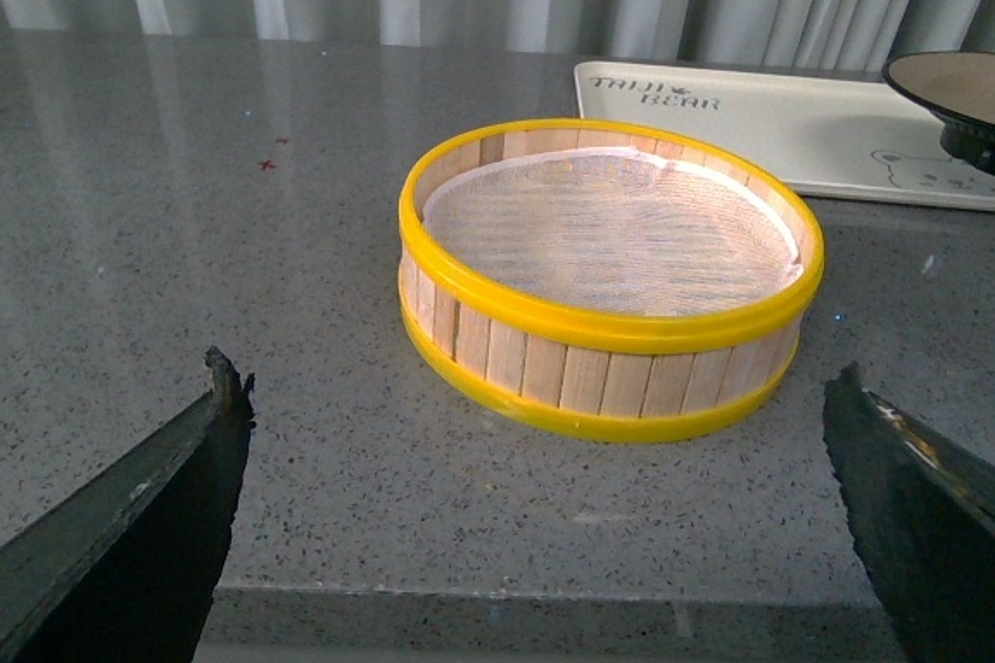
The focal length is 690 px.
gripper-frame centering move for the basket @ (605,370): Right by 48 mm / down by 112 mm.
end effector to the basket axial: 146 mm.
